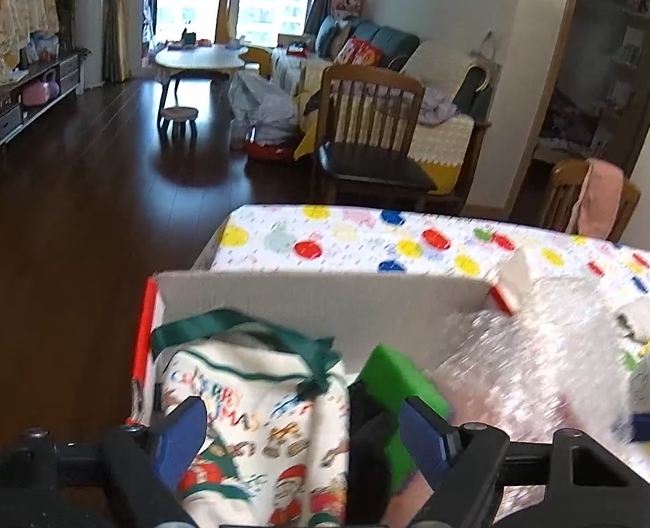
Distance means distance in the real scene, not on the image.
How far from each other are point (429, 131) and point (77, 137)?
2.29 metres

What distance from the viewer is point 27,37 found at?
2.46 m

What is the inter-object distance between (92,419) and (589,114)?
3939 mm

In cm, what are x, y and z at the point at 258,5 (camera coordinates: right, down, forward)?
(-68.9, -287.7, 420.5)

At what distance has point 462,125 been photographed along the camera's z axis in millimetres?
1942

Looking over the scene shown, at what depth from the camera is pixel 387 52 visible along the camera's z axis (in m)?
2.83

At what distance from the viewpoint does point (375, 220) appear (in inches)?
24.87

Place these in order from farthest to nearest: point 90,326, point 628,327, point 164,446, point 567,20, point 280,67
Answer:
point 280,67, point 567,20, point 90,326, point 628,327, point 164,446

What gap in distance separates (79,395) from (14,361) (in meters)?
0.28

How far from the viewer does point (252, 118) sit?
2393 millimetres

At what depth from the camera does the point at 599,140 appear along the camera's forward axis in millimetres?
2897

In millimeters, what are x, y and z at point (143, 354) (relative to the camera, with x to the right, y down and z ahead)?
(-105, 51, 235)

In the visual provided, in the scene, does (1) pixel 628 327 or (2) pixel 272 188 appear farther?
(2) pixel 272 188

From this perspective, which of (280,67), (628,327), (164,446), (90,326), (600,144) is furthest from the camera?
(280,67)

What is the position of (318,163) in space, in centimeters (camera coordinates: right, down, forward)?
(-2.1, -38.7, 165.2)

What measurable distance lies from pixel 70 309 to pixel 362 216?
1177 millimetres

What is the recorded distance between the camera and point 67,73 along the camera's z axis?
10.161 feet

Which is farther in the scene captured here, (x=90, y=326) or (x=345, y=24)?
(x=345, y=24)

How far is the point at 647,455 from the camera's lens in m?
0.34

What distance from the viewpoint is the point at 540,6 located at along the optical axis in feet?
5.70

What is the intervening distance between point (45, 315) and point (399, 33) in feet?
9.25

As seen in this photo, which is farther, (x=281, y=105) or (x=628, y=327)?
(x=281, y=105)

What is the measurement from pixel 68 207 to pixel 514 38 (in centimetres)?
235.0
